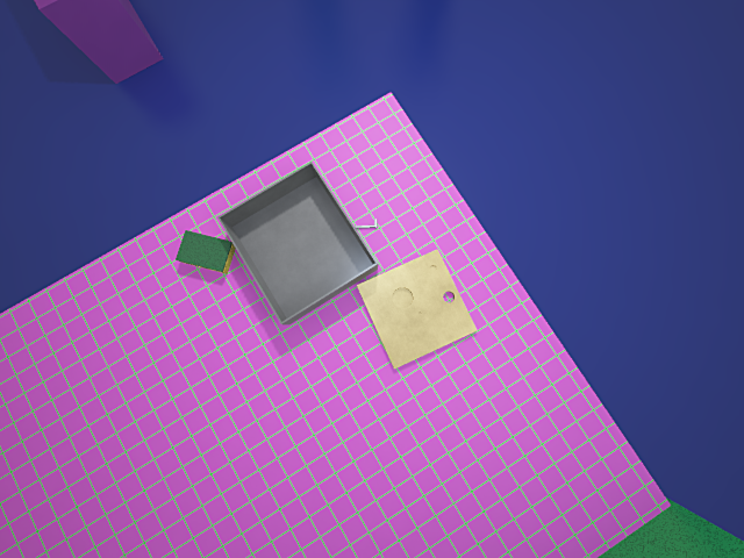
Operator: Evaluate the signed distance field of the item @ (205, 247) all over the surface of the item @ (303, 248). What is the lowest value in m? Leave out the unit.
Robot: 0.01
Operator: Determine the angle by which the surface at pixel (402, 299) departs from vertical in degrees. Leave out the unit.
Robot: 89
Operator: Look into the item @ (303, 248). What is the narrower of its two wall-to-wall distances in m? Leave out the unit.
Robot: 0.23
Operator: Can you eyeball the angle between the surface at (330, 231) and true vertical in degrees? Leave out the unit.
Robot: 90
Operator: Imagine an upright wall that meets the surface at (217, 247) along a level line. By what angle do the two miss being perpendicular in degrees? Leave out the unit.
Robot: 0
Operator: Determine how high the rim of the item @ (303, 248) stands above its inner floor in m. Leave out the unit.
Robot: 0.07
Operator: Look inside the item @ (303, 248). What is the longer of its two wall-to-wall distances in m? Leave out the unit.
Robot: 0.26
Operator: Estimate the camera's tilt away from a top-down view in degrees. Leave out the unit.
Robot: 8
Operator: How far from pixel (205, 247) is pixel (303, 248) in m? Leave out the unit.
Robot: 0.22
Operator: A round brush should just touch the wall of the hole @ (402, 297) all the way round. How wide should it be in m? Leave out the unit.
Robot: 0.05
